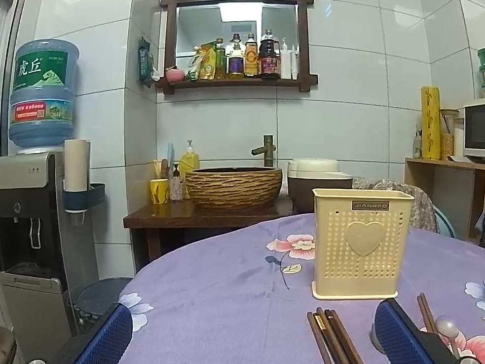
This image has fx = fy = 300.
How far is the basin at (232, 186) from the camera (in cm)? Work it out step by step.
Physical size ≈ 35.5 cm
Edge pixels: (186, 191), (280, 187)
Size in the image = √((280 − 186)² + (191 − 187)²) = 94 px
Depth = focal length × physical size / size in the image = 300 × 35.5 / 94 = 113.3 cm
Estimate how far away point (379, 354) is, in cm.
29.1
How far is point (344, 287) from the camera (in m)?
0.423
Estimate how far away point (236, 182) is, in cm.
103.6
